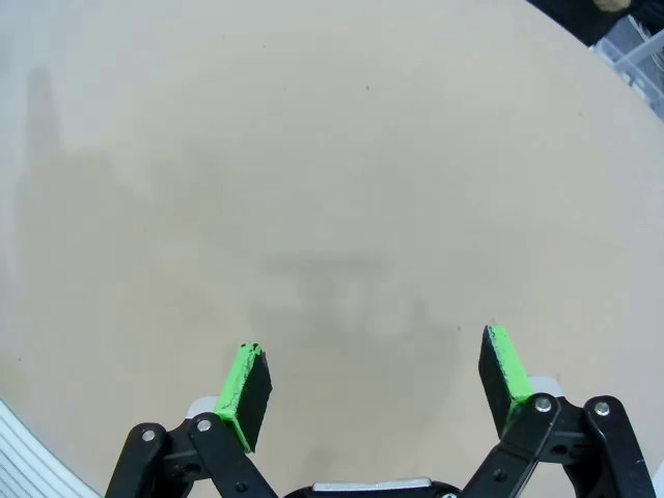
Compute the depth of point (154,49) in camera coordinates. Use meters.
0.269 meters
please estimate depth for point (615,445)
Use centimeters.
6.9 centimeters
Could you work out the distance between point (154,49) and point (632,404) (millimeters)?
564 millimeters
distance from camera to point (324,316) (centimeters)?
25.1 centimeters
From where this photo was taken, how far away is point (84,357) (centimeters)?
22.4 centimeters
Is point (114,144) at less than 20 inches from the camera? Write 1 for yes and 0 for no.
1
